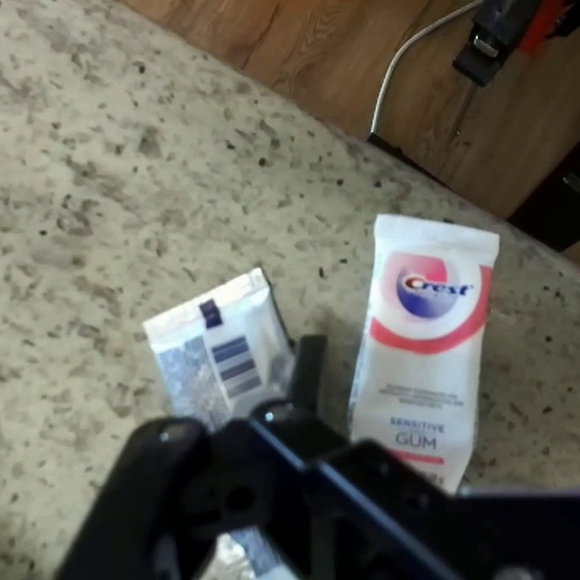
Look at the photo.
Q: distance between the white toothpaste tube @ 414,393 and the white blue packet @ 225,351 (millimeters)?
54
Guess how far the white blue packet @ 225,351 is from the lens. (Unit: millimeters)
167
